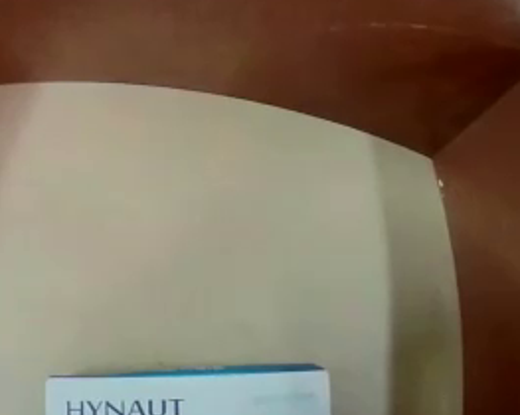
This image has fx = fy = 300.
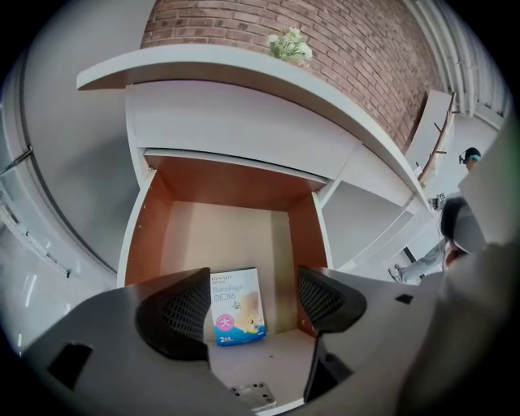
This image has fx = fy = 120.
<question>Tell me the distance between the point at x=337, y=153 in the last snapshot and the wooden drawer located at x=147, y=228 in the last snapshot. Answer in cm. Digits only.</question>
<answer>30.2</answer>
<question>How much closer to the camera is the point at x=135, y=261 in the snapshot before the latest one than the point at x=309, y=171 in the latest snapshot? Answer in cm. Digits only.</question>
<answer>7.1</answer>
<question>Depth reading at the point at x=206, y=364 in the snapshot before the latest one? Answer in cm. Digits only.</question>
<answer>9.2</answer>
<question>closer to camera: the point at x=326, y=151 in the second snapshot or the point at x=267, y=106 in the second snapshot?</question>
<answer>point at x=267, y=106 in the second snapshot</answer>
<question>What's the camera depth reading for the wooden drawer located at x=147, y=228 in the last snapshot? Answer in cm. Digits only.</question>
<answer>14.3</answer>
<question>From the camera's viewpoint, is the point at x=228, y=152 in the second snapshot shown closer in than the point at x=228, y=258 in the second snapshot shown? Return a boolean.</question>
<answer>true</answer>
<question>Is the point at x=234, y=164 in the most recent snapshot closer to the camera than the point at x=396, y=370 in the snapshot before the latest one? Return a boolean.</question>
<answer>false</answer>
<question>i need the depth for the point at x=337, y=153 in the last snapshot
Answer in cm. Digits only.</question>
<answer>15.4</answer>
